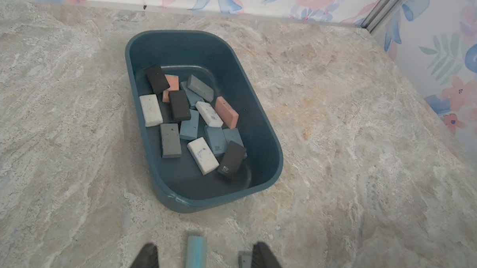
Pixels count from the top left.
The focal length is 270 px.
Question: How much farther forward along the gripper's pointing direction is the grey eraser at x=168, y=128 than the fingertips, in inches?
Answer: 10in

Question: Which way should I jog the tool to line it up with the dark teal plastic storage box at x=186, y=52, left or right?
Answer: left

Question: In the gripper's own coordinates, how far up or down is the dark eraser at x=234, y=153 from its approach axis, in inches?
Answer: 5in down

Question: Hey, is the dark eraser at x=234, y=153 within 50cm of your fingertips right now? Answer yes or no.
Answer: yes

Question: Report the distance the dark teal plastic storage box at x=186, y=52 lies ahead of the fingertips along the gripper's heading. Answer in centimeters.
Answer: 36cm

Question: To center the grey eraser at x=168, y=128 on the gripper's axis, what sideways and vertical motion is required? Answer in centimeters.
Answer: 5cm to the left, 11cm down

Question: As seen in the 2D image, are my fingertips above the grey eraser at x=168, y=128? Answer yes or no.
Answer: no

